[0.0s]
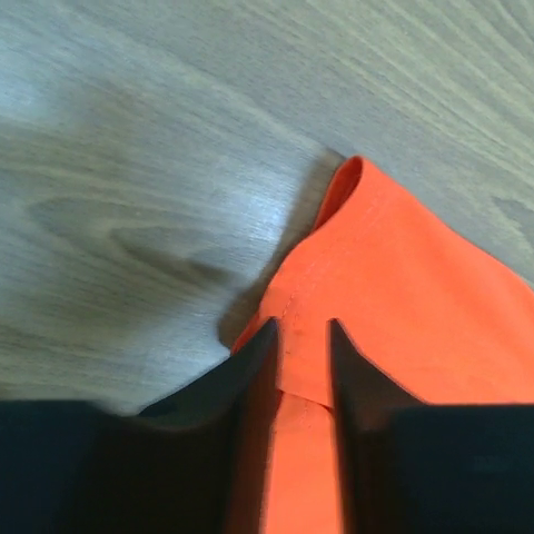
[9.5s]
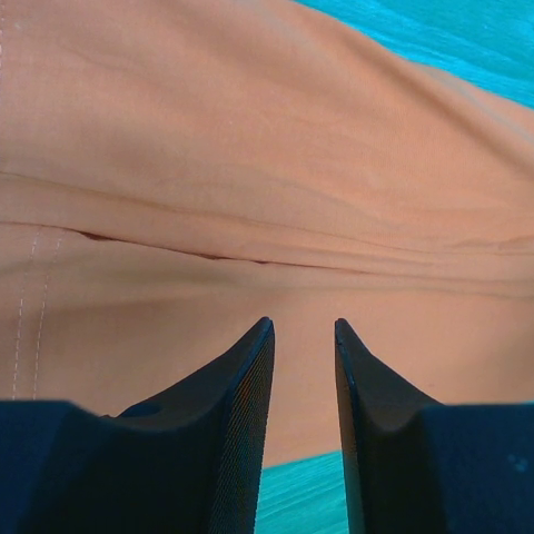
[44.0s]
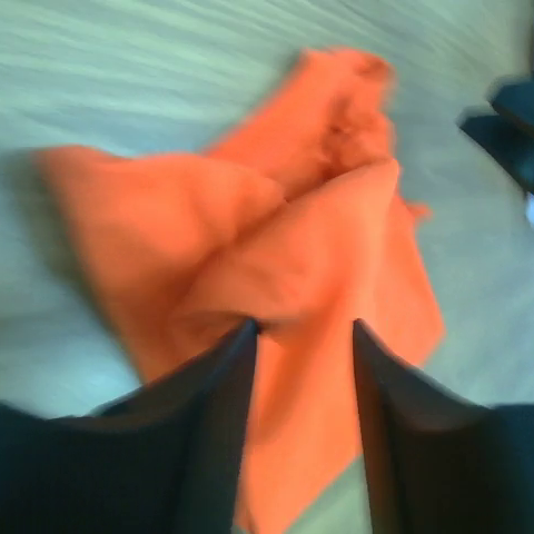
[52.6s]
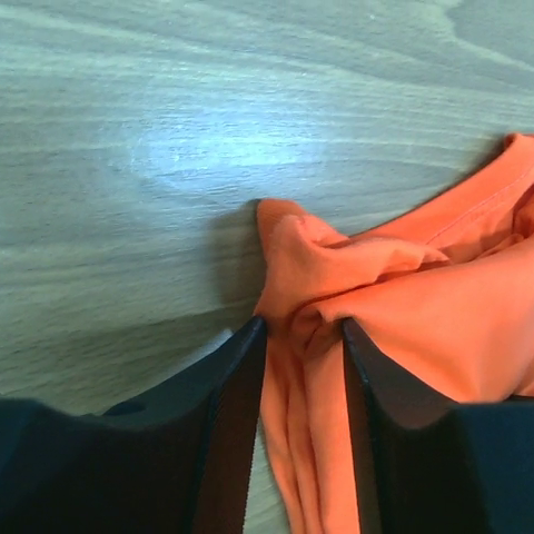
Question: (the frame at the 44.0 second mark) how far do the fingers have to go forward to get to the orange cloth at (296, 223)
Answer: Approx. 6.2 centimeters.

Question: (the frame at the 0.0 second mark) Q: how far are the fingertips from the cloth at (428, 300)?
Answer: Approx. 8.8 centimeters.

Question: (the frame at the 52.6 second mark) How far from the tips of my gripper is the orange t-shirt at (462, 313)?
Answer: Approx. 7.1 centimeters.

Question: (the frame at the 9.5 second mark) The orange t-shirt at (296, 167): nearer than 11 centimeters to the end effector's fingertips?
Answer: Yes.

